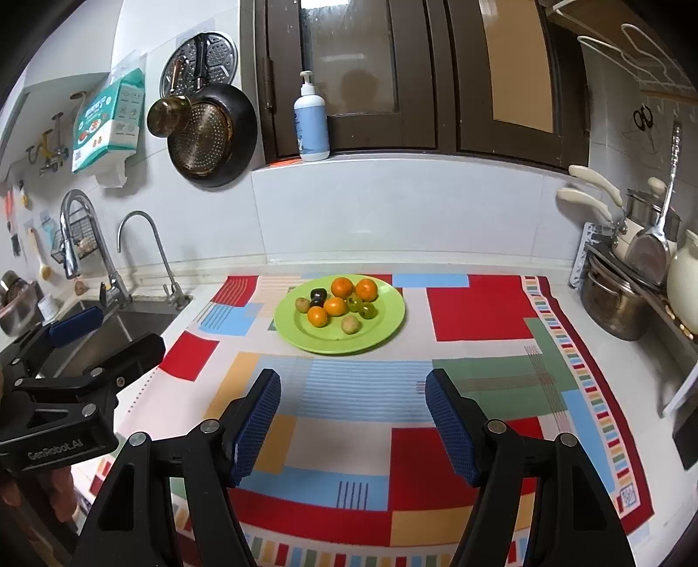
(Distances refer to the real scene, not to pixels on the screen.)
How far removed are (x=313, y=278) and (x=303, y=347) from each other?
20.7cm

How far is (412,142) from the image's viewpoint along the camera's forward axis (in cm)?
46.3

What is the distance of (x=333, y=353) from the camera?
365 mm

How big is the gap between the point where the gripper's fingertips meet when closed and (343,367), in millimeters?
241

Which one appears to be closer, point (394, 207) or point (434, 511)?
point (434, 511)

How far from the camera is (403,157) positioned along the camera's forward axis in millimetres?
440

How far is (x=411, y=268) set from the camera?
529 millimetres

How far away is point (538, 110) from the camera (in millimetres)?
371

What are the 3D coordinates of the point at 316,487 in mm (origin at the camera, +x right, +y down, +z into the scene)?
(-37, 189, 221)

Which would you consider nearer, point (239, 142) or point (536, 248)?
point (239, 142)

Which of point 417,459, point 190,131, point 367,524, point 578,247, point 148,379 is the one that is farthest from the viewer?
point 578,247

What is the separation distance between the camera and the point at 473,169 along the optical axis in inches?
16.43

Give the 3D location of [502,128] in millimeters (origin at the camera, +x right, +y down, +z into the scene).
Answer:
(310, -356, 409)

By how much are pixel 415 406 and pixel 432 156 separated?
1.427 ft

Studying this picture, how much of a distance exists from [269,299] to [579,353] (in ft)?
1.927

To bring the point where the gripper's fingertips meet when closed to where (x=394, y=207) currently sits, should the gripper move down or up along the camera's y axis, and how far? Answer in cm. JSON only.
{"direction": "up", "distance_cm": 21.0}

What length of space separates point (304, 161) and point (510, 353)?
1.634 feet

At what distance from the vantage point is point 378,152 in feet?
1.574

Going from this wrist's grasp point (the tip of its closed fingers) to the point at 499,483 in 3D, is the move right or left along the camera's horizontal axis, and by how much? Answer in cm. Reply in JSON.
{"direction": "right", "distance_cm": 3.6}

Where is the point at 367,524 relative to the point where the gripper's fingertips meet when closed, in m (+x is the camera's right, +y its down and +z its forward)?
(0.013, 0.173, 0.056)

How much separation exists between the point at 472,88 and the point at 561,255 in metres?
0.414

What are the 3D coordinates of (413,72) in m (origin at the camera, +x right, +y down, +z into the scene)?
(0.119, -0.448, 0.376)

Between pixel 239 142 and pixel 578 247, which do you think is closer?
pixel 239 142

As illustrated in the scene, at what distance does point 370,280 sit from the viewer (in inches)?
18.63

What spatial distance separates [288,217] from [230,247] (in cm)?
16.8

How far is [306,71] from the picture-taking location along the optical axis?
353 mm

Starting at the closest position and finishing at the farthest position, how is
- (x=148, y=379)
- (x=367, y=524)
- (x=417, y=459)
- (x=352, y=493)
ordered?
(x=367, y=524) → (x=352, y=493) → (x=417, y=459) → (x=148, y=379)
